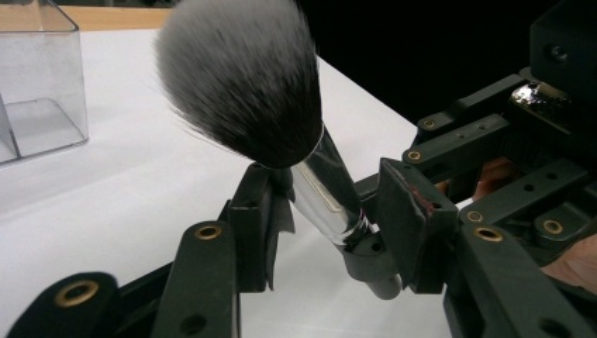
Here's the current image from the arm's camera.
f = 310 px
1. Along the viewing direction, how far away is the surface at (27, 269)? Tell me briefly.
From the lens, the surface at (27, 269) is about 15.8 centimeters away.
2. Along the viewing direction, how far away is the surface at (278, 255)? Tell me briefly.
From the lens, the surface at (278, 255) is about 22.1 centimeters away.
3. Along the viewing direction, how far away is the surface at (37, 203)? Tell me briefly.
From the lens, the surface at (37, 203) is about 18.2 centimeters away.
